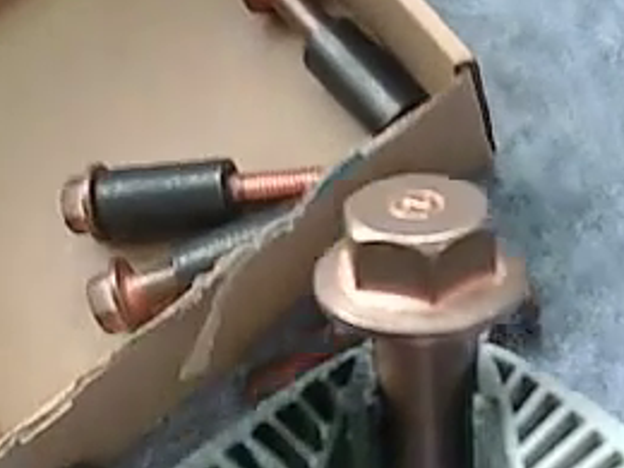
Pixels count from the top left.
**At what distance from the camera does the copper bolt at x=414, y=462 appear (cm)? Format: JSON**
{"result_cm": 11.7}

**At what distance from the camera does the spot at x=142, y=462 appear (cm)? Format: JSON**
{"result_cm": 28.0}

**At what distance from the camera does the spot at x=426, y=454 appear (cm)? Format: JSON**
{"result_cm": 11.6}

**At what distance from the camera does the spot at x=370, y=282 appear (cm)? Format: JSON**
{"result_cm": 10.1}

